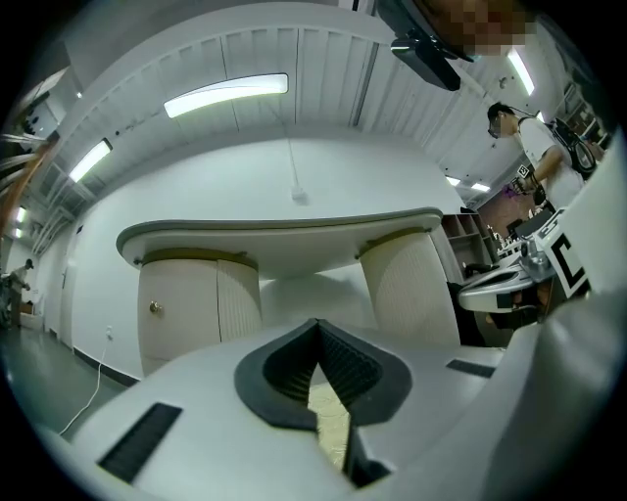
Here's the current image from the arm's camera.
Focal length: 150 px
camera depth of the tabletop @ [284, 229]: 31.8 cm
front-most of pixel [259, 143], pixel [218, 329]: Pixel [218, 329]
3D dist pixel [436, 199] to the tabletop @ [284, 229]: 153.9 cm
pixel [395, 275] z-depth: 41.4 cm
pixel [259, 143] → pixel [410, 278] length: 168.2 cm
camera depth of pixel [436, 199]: 113.6 cm
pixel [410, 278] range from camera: 38.6 cm
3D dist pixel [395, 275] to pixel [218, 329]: 48.5 cm
